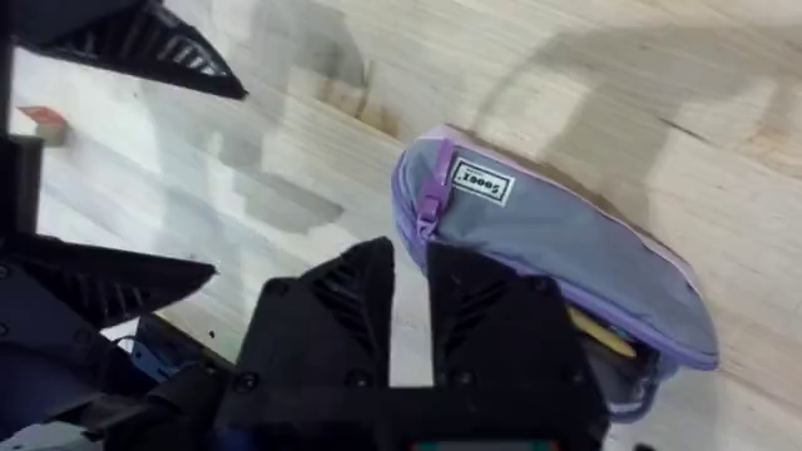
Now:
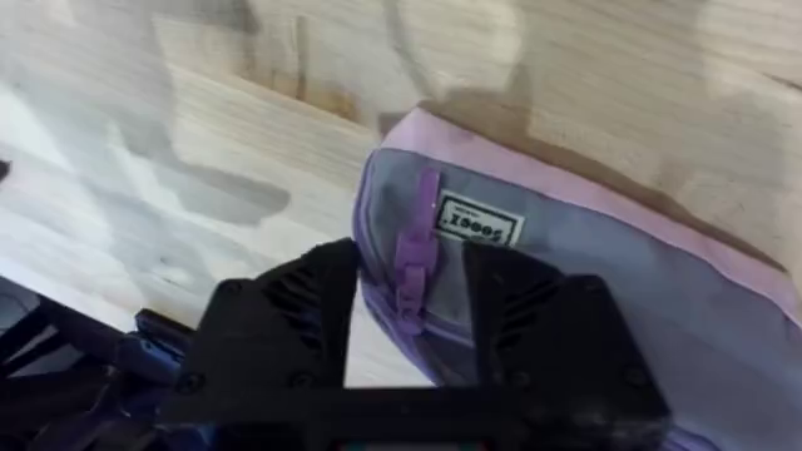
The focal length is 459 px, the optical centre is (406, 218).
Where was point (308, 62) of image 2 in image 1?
[371, 92]
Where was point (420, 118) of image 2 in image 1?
[444, 128]
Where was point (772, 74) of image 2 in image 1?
[662, 117]
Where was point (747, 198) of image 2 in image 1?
[658, 204]
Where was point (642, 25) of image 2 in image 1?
[586, 83]
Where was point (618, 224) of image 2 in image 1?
[571, 198]
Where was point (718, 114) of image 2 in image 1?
[634, 142]
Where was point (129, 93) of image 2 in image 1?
[228, 107]
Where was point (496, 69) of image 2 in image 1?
[497, 105]
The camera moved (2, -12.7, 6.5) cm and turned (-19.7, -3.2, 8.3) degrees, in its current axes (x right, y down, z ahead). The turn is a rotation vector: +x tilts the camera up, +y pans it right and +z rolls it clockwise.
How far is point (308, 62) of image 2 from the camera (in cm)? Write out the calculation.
Match in image 1: (371, 92)
Lens distortion: small
Without the rotation = (371, 92) rotated by (19.7, 3.2, -8.3) degrees = (359, -96)
Disparity in y = -96 − 62 = -158 px
Pixels from centre = -96 − 218 = -314 px
Depth = (focal length × move down − pixels from centre × move ahead) / disparity = (459 × (-12.7) − (-314) × 6.5) / (-158) = (-5829.3 − (-2041)) / (-158) = -3788.3 / (-158) = 24.0 cm
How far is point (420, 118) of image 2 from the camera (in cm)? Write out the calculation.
Match in image 1: (444, 128)
Lens distortion: small
Without the rotation = (444, 128) rotated by (19.7, 3.2, -8.3) degrees = (449, -64)
Disparity in y = -64 − 118 = -182 px
Pixels from centre = -64 − 218 = -282 px
Depth = (focal length × move down − pixels from centre × move ahead) / disparity = (459 × (-12.7) − (-282) × 6.5) / (-182) = (-5829.3 − (-1833)) / (-182) = -3996.3 / (-182) = 22.0 cm
